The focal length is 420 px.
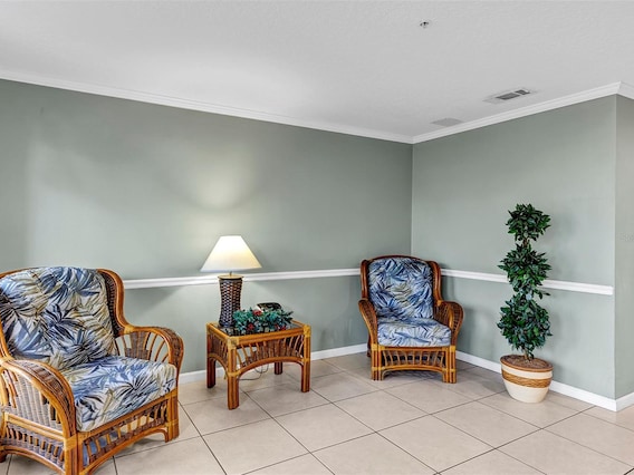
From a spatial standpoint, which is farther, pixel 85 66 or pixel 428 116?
pixel 428 116

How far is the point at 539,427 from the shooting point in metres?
2.95

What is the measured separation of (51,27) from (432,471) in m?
3.30

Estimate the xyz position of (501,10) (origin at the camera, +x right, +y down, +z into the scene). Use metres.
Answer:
(0.94, -1.16, 2.18)

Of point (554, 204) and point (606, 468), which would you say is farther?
point (554, 204)

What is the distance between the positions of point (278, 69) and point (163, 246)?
5.71ft

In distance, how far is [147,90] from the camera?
3.40 m

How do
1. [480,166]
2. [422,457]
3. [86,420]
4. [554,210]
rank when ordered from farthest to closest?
[480,166] > [554,210] > [422,457] > [86,420]

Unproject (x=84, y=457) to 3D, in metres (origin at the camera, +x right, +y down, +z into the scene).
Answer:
(-1.27, 1.20, 2.26)

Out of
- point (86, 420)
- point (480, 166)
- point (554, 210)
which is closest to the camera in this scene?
point (86, 420)

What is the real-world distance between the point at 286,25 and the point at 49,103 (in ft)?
6.61

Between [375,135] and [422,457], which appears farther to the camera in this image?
[375,135]

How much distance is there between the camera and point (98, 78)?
3.13 meters

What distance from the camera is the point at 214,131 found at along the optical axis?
380cm

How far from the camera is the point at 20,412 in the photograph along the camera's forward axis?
2198mm

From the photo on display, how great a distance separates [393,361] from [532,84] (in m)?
2.55

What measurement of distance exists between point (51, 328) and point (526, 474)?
289 centimetres

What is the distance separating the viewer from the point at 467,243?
4420mm

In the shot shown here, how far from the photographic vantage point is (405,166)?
5033 mm

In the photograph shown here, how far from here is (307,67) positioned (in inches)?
115

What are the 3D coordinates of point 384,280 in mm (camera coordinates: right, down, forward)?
(691, 442, 4364)

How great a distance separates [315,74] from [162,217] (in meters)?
1.73

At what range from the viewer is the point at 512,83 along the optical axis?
3.23 meters
